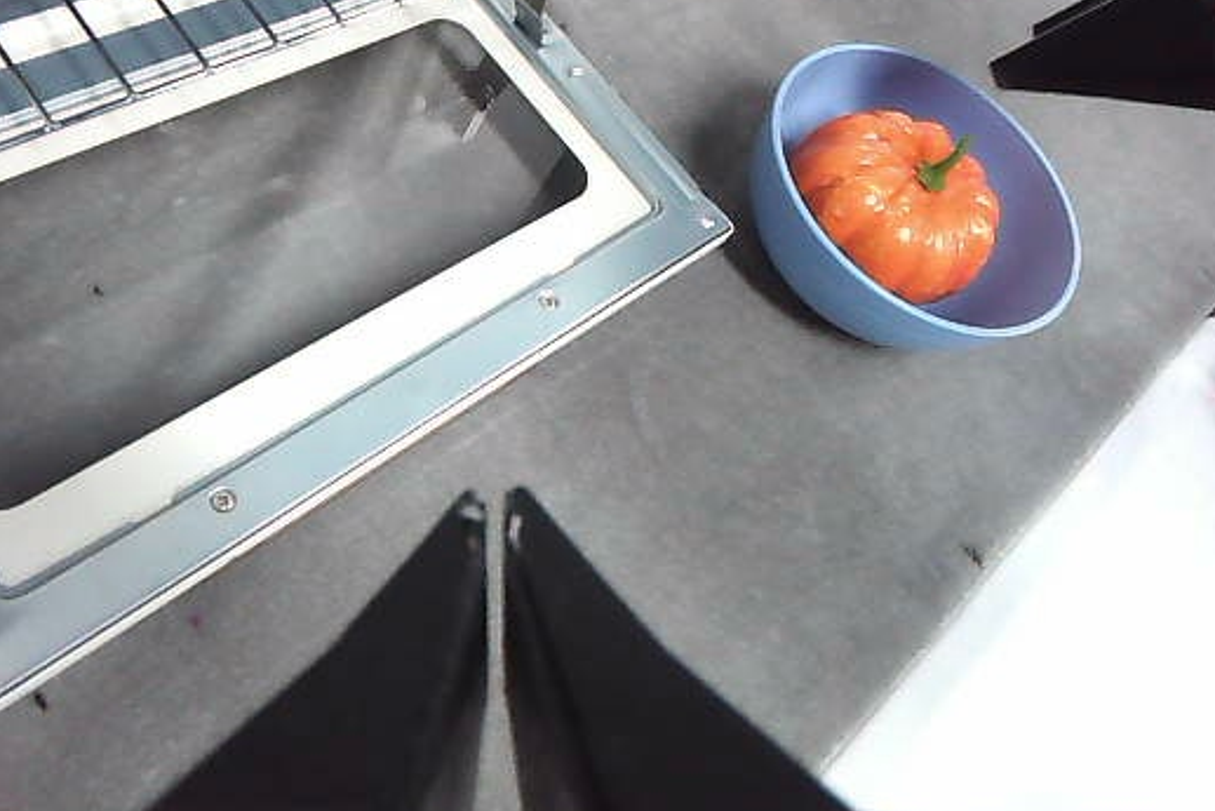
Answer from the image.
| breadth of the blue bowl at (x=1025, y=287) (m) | 0.130 |
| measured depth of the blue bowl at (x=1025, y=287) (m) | 0.420 |
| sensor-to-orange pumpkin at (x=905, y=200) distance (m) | 0.410 |
